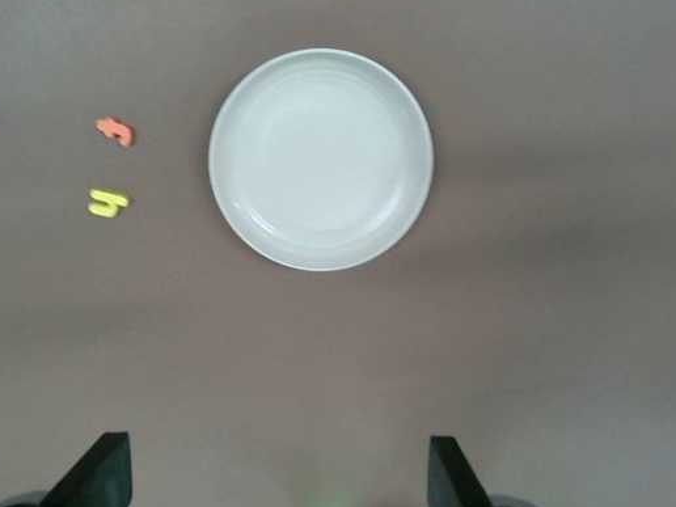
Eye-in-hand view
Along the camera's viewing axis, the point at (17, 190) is 0.470 metres out.
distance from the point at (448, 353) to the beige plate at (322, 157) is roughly 0.254 metres
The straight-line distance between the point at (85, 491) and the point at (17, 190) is 0.445 metres.
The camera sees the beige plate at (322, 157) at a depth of 0.473 metres.
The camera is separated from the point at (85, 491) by 0.117 metres.
